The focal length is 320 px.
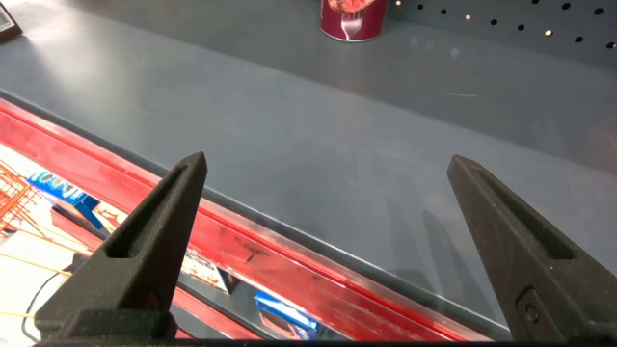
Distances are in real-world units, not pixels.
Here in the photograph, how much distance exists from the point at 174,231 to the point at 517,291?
3.79 inches

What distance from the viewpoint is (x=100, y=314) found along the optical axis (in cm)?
5.9

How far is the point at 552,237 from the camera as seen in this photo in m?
0.081

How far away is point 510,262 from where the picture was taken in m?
0.086

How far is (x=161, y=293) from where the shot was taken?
0.271ft

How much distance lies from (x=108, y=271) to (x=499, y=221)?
0.337ft

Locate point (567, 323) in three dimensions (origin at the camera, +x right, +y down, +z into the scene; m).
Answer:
(0.055, 0.032, 0.066)

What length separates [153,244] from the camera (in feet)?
0.259

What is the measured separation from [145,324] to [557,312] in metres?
0.086

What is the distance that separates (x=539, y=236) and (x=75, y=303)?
0.112 m

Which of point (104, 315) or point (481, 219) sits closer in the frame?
point (104, 315)

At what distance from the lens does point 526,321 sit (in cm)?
7.9

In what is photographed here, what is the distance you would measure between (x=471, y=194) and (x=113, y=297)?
10.7 centimetres

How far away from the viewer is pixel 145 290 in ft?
0.241

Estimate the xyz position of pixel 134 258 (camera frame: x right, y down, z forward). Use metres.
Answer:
(-0.040, 0.020, 0.074)

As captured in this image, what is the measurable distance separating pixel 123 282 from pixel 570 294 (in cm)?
9.5

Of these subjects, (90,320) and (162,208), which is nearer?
(90,320)

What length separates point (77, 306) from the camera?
2.47 inches

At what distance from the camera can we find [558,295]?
0.223ft

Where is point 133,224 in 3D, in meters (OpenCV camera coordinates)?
(-0.046, 0.014, 0.085)
